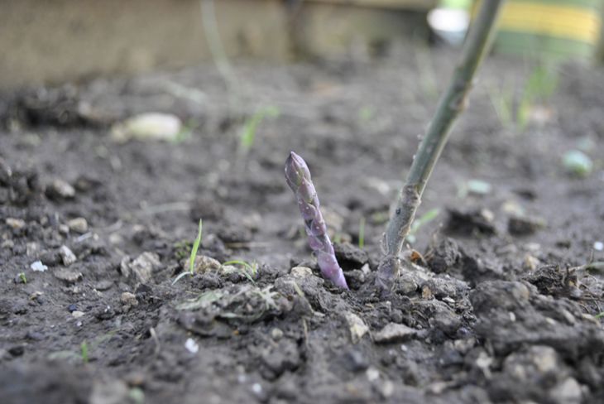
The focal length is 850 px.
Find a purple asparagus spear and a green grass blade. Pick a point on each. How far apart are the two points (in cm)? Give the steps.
Purple asparagus spear: at (313, 219), depth ≈ 45.3 cm
Green grass blade: at (195, 248), depth ≈ 47.6 cm
Offset across the image ≈ 6.8 cm
Depth offset = 47.6 - 45.3 = 2.3 cm
Straight-line distance = sqrt(offset across the image^2 + depth offset^2) = sqrt(6.8^2 + 2.3^2) = 7.2 cm
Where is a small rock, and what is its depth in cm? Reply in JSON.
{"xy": [147, 127], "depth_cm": 72.5}
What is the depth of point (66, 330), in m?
0.457
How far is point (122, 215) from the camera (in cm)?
59.3
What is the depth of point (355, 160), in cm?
74.0
